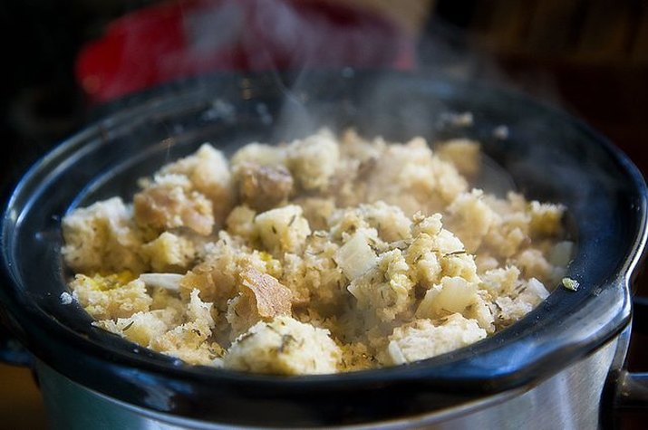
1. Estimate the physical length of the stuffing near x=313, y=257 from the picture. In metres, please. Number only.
0.242
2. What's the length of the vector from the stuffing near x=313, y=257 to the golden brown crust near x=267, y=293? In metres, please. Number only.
0.039
